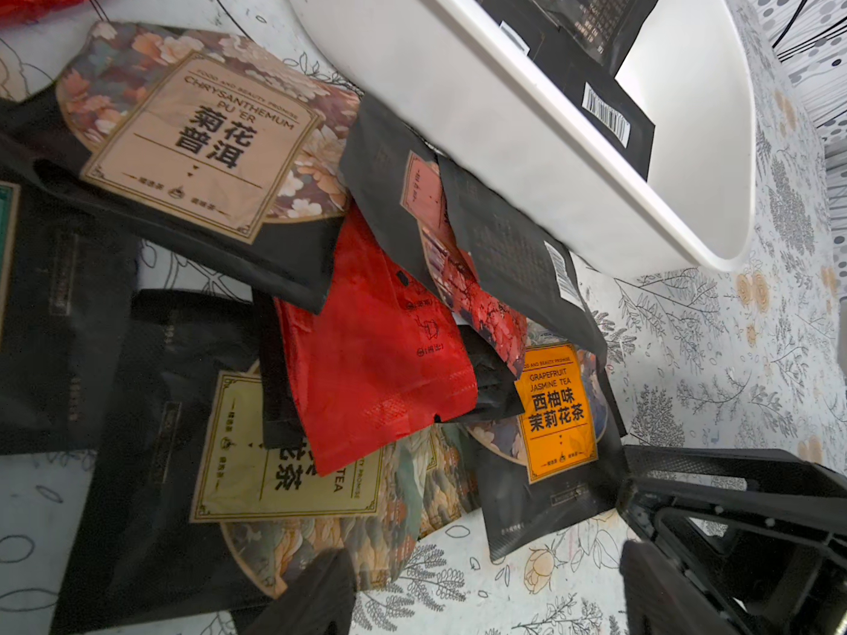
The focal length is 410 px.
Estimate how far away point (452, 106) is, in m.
0.144
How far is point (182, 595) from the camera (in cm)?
10.3
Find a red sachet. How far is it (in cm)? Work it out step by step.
Position in the image: (382, 376)
Edge pixels: (287, 365), (437, 298)
Size in pixels = sqrt((437 - 287)**2 + (365 - 298)**2) = 164 px
Physical size ~ 4.6 cm
Depth = focal length * physical size / size in pixels = 410 * 4.6 / 164 = 11.5 cm
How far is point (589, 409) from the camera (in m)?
0.184
